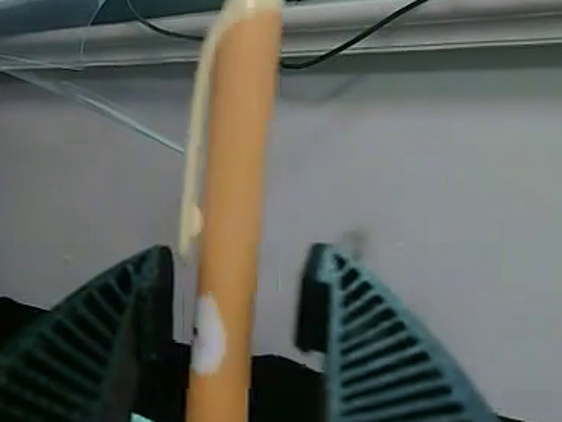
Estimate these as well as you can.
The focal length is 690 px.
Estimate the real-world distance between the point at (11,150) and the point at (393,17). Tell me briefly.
I'd say 0.335 meters.

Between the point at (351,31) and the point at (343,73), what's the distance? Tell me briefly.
About 0.032 meters apart.

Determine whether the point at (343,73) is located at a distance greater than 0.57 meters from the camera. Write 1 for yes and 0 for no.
0

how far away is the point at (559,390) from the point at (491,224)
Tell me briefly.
Estimated: 0.108 meters.

